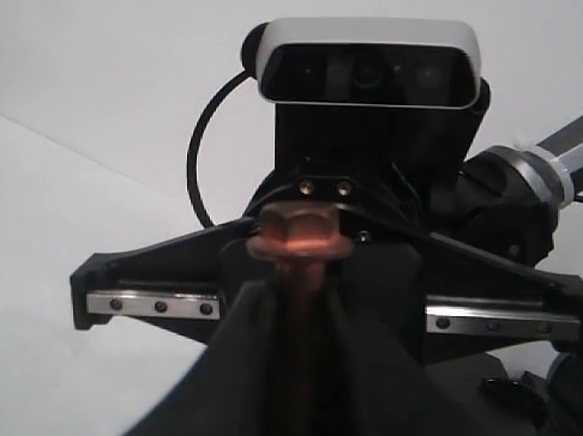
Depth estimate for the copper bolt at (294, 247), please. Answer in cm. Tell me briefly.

The depth is 9.9cm.

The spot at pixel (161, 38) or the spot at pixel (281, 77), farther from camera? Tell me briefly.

The spot at pixel (161, 38) lies farther out.

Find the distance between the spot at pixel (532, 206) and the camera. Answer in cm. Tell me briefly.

Close to 34.5cm.

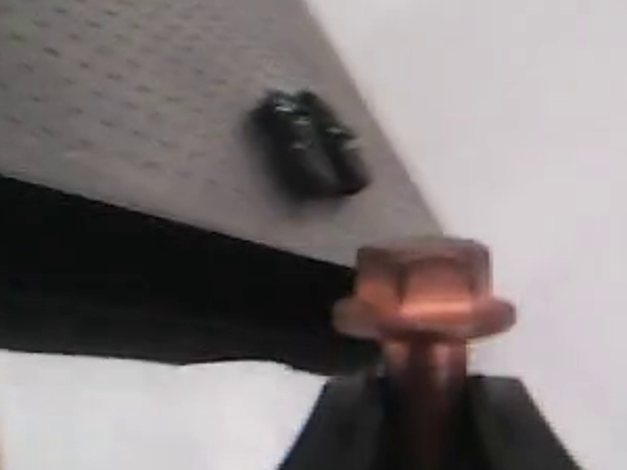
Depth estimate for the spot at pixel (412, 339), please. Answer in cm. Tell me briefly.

The depth is 10.6cm.

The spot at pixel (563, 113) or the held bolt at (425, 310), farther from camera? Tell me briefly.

The spot at pixel (563, 113) lies farther out.

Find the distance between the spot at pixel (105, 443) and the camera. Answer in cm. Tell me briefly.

Close to 52.9cm.

